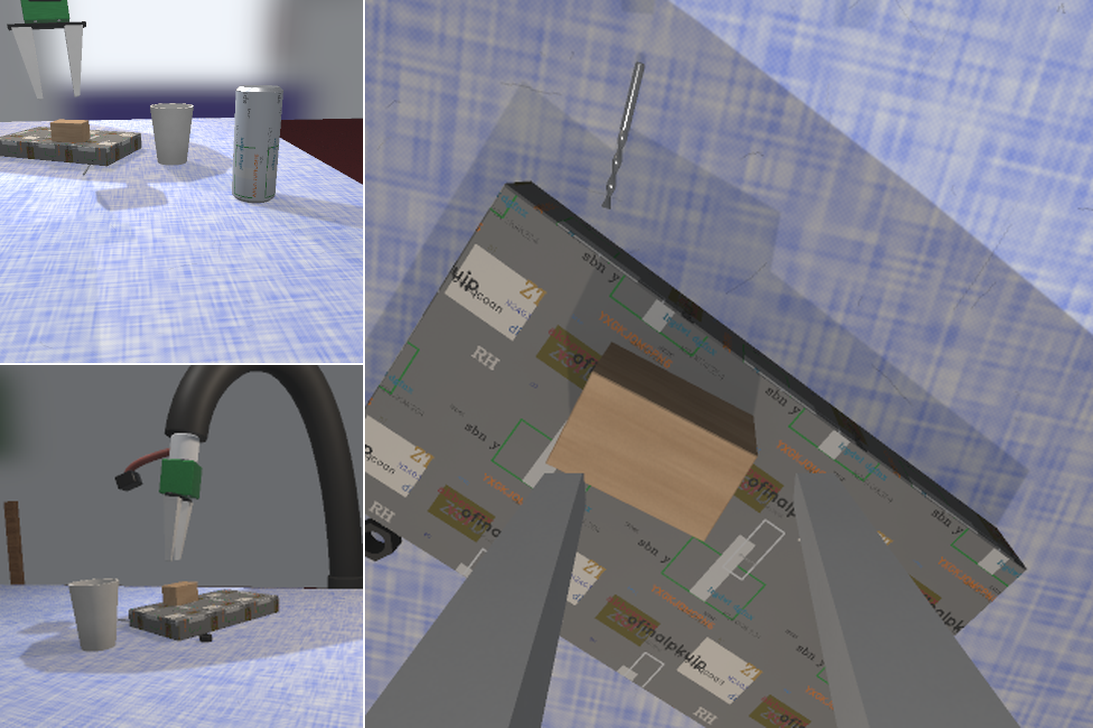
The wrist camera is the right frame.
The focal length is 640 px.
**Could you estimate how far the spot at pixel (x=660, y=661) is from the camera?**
9.9 in

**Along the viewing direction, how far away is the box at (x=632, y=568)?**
9.4 in

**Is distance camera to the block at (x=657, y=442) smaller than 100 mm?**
Nope

